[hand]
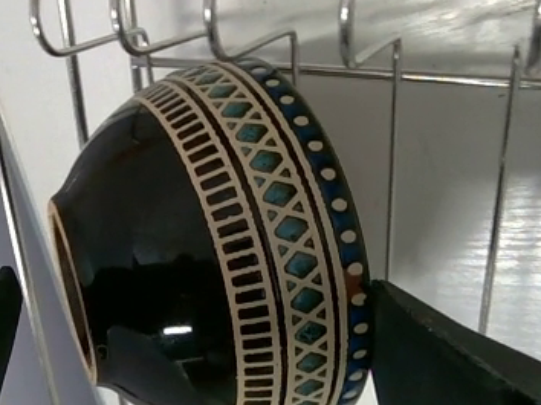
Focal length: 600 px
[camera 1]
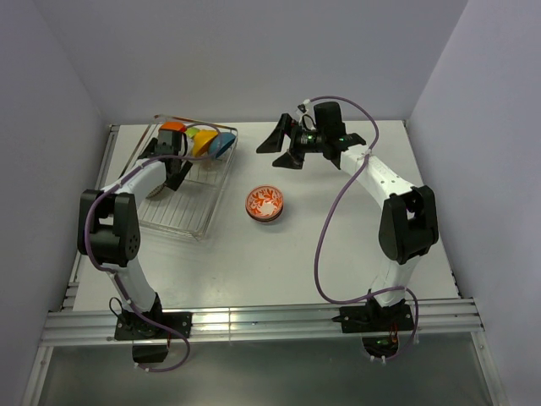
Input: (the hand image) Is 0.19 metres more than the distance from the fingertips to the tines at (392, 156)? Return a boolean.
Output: true
